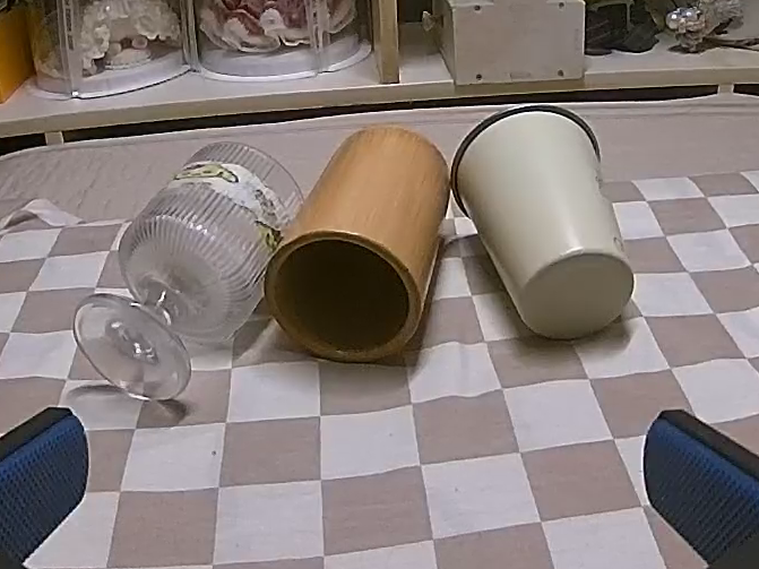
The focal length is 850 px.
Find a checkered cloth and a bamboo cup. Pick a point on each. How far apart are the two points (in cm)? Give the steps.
Checkered cloth: pixel (458, 493), depth ~ 31.1 cm
Bamboo cup: pixel (382, 207), depth ~ 38.2 cm
Difference across the image ~ 11.4 cm
Depth difference = 38.2 - 31.1 = 7.1 cm
Total distance = sqrt(difference across the image**2 + depth difference**2) = sqrt(11.4**2 + 7.1**2) = 13.4 cm
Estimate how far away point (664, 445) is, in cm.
13.0
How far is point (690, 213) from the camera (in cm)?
48.5
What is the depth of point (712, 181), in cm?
51.7
